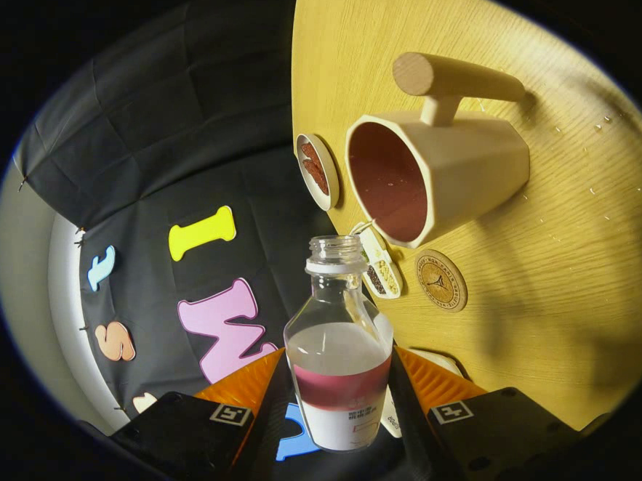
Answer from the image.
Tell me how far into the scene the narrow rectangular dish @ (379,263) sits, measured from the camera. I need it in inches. 16in
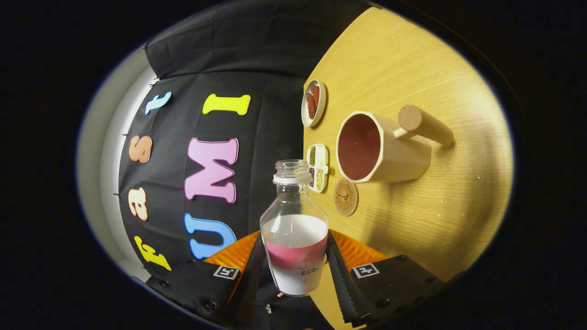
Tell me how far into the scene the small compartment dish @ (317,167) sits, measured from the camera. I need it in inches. 18in
